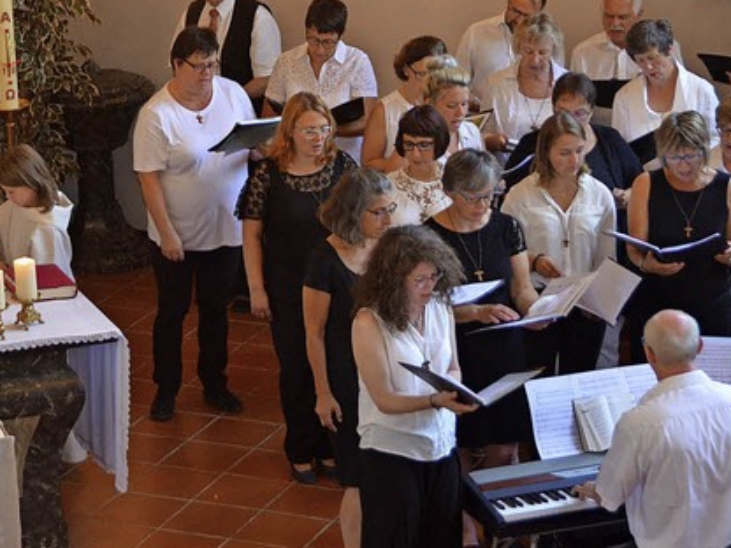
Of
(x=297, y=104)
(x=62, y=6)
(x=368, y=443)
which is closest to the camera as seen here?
(x=368, y=443)

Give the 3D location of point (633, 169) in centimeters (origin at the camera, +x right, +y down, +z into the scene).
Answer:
(115, -45, 794)

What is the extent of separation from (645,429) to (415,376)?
0.79m

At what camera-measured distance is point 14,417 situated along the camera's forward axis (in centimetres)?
655

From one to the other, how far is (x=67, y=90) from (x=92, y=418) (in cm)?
324

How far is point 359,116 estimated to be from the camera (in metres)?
9.03

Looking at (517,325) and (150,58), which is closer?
(517,325)

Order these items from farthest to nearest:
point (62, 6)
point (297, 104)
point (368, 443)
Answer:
point (62, 6) → point (297, 104) → point (368, 443)

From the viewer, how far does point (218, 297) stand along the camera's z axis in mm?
8219

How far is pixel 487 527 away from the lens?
590cm

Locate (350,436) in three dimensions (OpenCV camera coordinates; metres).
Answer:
(-0.05, 0.56, 6.37)

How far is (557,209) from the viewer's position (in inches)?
283

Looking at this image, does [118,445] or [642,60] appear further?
[642,60]

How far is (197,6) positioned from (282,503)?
3152 mm

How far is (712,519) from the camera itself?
17.8ft

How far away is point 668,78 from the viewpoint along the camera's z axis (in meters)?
8.26

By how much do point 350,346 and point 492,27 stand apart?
10.7 feet

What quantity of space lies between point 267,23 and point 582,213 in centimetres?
291

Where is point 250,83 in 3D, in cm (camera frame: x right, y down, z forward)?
(-59, -98, 952)

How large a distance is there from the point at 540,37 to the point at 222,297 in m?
1.82

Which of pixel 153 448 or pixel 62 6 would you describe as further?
pixel 62 6

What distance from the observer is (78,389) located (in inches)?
261

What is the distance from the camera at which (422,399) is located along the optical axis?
574 centimetres
